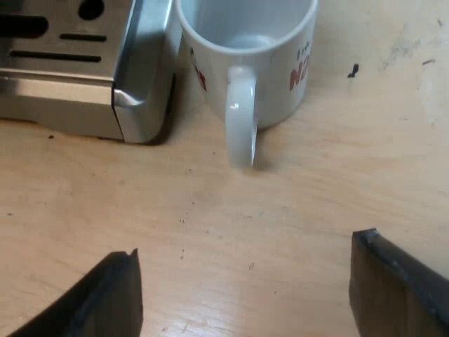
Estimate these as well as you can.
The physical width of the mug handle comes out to 2 centimeters.
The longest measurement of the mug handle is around 6 centimeters.
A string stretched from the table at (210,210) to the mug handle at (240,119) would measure 9 centimeters.
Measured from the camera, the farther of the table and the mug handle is the table.
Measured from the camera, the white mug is 23 centimeters away.
